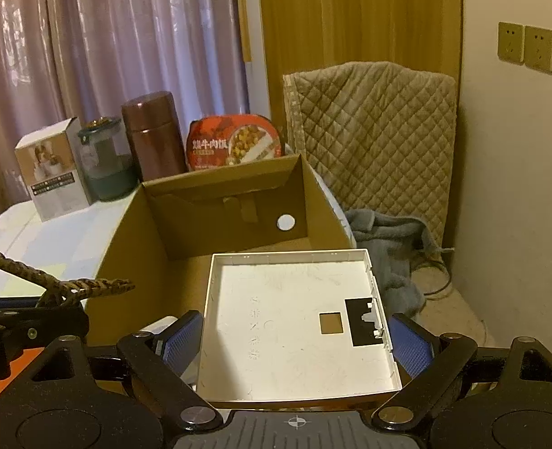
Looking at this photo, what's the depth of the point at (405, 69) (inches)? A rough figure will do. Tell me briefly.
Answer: The point at (405, 69) lies at roughly 27 inches from the camera.
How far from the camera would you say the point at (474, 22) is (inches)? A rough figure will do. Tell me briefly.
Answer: The range from the camera to the point at (474, 22) is 24 inches.
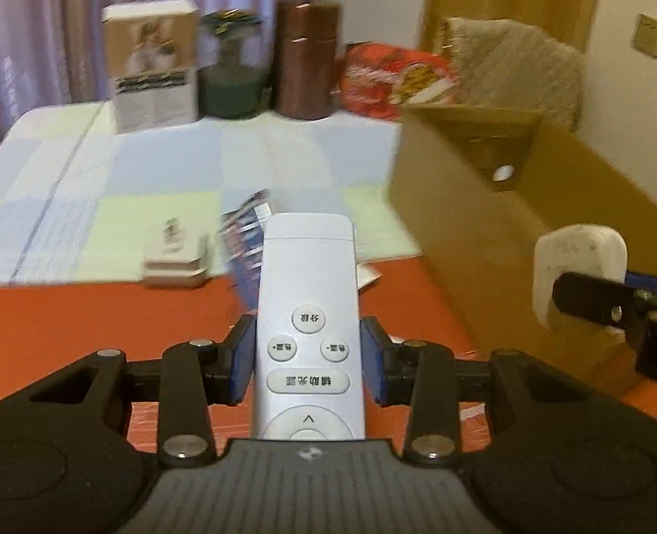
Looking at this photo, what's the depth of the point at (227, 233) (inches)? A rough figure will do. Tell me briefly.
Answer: The point at (227, 233) lies at roughly 14 inches from the camera.
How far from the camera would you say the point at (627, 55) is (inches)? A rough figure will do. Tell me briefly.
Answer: The range from the camera to the point at (627, 55) is 29 inches.
